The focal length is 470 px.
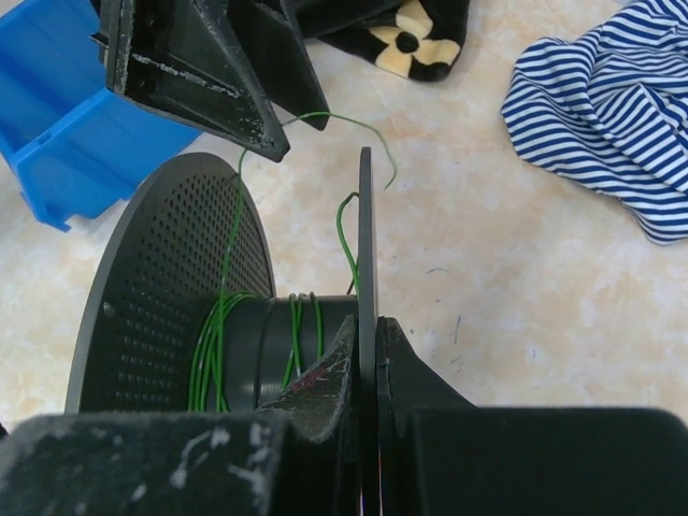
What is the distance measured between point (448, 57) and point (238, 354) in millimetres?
390

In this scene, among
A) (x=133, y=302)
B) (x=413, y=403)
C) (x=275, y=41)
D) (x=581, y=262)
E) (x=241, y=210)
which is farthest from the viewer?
(x=581, y=262)

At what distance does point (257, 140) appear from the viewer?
23.7 centimetres

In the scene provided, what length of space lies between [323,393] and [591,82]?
0.431 meters

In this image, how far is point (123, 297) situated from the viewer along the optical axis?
13.4cm

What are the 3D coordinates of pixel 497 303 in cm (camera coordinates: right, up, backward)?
(13.3, -4.0, -39.2)

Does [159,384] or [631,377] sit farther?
[631,377]

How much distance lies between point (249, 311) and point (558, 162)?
0.327 metres

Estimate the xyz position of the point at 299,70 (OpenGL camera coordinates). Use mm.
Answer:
(-25, 109, -273)

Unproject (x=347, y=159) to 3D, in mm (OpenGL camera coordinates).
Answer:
(5, 97, -463)

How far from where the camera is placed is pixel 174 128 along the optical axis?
1.563 ft

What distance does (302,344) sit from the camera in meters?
0.166

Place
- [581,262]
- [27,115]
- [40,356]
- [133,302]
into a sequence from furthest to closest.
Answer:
[27,115]
[40,356]
[581,262]
[133,302]

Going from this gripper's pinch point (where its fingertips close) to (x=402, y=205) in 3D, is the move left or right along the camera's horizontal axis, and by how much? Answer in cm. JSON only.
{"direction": "right", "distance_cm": 4.5}

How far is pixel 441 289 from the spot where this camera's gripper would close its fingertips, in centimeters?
26.8

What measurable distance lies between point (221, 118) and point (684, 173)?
351mm

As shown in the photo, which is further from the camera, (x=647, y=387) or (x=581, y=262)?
(x=581, y=262)

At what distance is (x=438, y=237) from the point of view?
16.54 inches

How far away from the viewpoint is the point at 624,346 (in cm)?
35.9

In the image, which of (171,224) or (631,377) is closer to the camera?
(171,224)

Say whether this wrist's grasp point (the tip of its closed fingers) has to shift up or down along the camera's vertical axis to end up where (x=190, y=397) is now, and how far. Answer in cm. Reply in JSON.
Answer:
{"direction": "down", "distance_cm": 2.5}

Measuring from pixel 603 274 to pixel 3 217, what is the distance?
606 mm

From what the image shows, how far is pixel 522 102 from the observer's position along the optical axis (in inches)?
16.03

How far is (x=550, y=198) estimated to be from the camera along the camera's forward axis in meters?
0.408

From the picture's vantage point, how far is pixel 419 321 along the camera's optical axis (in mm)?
401

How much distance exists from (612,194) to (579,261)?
63mm

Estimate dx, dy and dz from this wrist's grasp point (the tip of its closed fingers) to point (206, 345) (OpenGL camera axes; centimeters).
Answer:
(-5.9, -1.0, -2.2)
